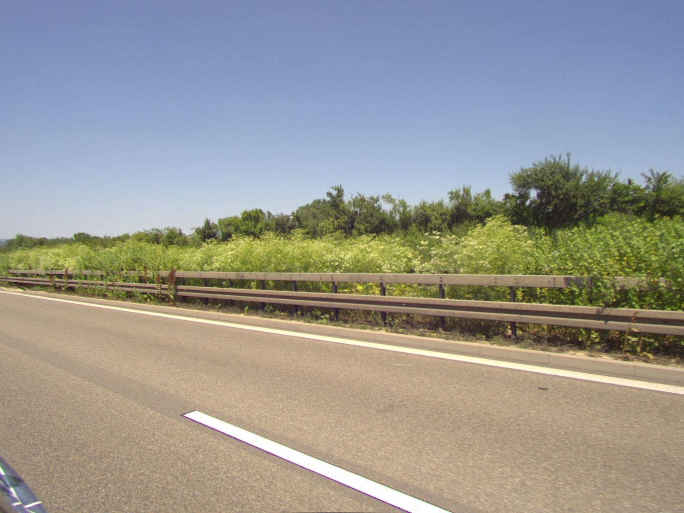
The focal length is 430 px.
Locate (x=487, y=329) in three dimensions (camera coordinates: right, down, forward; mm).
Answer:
(2660, 1294, 7817)

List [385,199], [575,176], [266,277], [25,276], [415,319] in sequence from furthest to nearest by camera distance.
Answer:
[385,199] > [575,176] > [25,276] > [266,277] > [415,319]

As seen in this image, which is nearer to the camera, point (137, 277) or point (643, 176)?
point (137, 277)

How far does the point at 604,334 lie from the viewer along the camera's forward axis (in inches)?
239

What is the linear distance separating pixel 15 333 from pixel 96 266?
920cm

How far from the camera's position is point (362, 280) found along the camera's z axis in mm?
8918

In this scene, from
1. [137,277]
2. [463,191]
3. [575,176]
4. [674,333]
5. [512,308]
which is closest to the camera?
[674,333]

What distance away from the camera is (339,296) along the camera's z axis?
9027 mm

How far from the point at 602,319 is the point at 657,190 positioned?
26.1 m

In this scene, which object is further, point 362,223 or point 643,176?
point 362,223

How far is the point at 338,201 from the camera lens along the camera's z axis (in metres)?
43.3

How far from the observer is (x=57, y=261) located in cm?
2145

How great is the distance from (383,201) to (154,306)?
27.3 m

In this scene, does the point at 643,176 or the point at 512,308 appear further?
the point at 643,176

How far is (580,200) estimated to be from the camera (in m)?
28.7

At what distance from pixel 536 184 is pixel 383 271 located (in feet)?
78.3

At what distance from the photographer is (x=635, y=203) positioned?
28080 millimetres

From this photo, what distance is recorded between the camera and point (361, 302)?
872cm

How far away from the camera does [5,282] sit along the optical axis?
27.3 metres

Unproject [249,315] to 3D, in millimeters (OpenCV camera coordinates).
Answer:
(-2423, 1497, 11137)

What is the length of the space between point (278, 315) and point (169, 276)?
549cm

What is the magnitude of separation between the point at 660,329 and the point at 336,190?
39.5m

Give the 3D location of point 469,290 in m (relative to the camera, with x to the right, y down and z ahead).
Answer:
(2.67, 0.70, 8.98)
